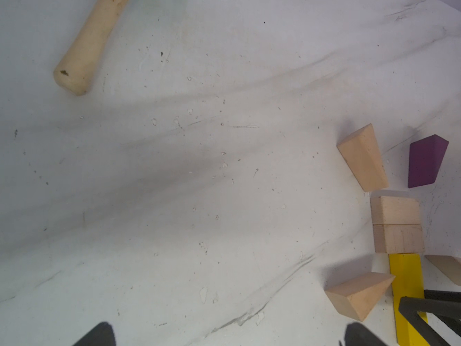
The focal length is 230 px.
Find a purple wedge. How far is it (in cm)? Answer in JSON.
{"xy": [427, 160], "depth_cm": 27.7}
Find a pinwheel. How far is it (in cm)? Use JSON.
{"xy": [398, 230], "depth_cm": 25.6}
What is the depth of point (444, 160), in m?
0.33
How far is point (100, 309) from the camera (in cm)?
16.9
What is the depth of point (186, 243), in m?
0.20
